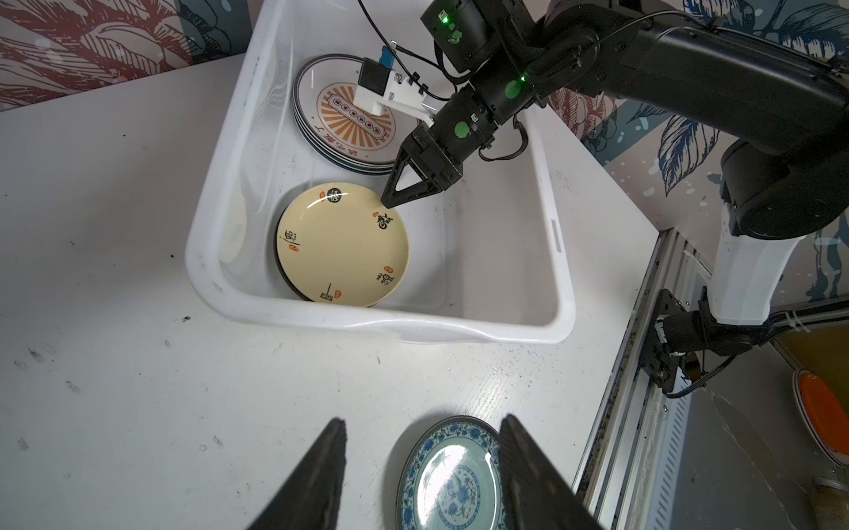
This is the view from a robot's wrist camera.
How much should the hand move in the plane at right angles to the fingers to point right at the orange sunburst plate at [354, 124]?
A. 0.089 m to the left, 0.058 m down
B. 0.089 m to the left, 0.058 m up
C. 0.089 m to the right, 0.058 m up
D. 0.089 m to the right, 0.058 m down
B. 0.089 m to the left, 0.058 m up

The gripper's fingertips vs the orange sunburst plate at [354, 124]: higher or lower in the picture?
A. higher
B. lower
B. lower

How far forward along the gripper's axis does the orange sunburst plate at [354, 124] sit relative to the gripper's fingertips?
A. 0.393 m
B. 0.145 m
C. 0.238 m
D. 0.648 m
A. 0.393 m

